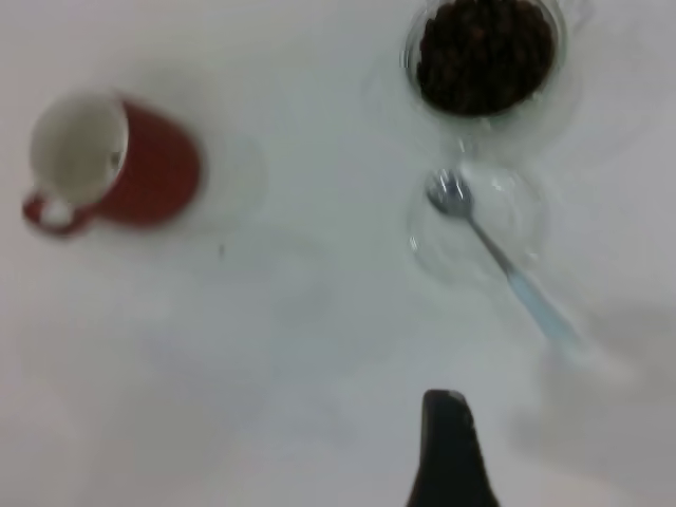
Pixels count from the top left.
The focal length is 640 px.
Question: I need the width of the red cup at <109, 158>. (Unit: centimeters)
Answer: 11.2 centimeters.

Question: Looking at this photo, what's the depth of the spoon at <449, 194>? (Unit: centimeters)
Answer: 42.1 centimeters.

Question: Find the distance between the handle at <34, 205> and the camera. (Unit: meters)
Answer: 0.444 meters.

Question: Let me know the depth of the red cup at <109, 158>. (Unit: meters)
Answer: 0.439 meters.

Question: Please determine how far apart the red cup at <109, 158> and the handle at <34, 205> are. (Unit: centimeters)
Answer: 6.2 centimeters.

